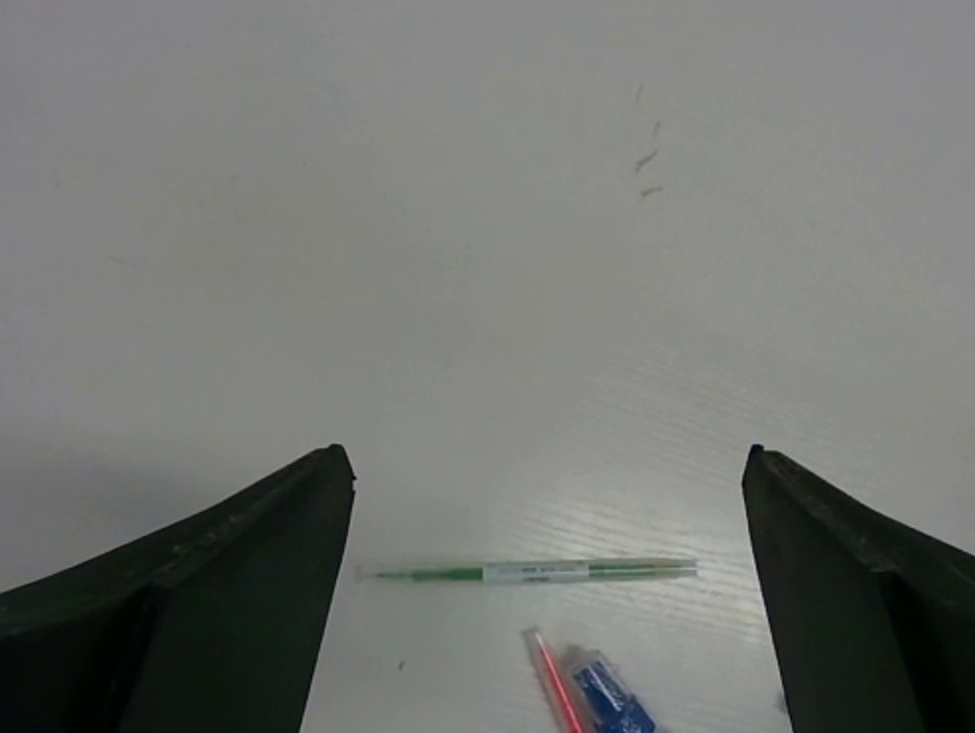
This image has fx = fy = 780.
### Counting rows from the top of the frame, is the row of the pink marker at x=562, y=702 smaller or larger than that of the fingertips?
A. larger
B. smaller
A.

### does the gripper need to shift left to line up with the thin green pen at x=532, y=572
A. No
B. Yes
B.

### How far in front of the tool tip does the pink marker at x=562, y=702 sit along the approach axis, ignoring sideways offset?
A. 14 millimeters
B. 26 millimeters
B.

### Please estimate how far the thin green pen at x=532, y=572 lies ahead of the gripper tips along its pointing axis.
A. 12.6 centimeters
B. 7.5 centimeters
B.

